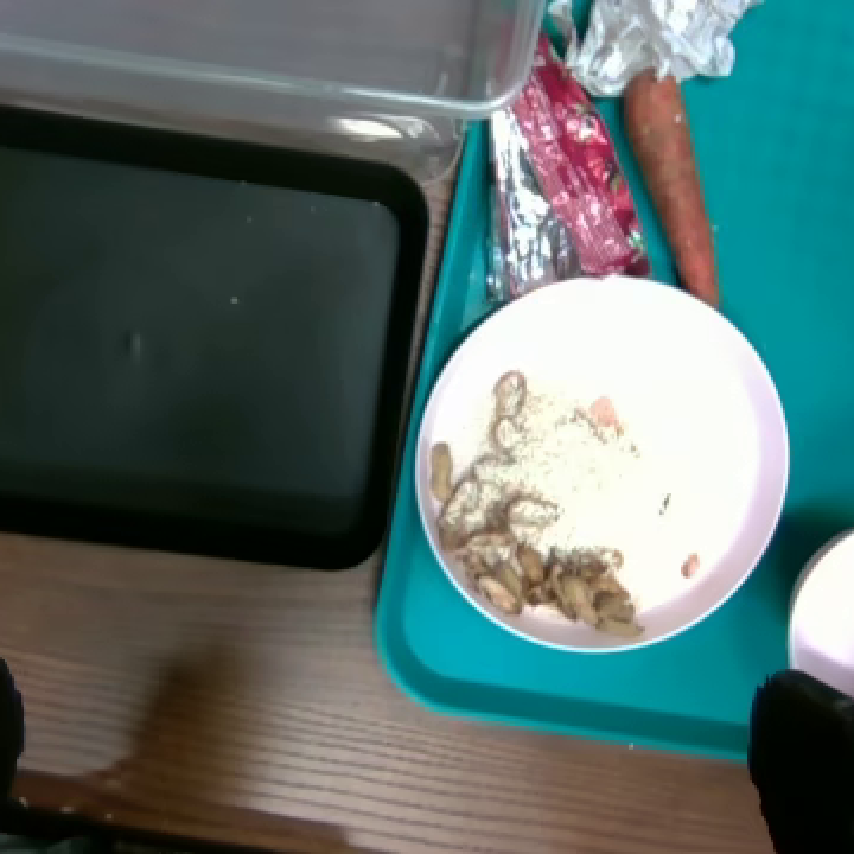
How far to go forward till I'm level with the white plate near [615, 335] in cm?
approx. 29.3 cm

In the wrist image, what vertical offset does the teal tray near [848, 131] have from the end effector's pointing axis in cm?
3.7 cm up

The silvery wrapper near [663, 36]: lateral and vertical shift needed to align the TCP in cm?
12.5 cm right, 7.9 cm up

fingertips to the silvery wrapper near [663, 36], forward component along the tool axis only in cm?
approx. 32.2 cm

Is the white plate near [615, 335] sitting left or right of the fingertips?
right

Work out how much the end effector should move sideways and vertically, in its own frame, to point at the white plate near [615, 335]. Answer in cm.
11.2 cm right, 5.4 cm down

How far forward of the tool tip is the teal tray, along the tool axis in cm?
approx. 34.6 cm

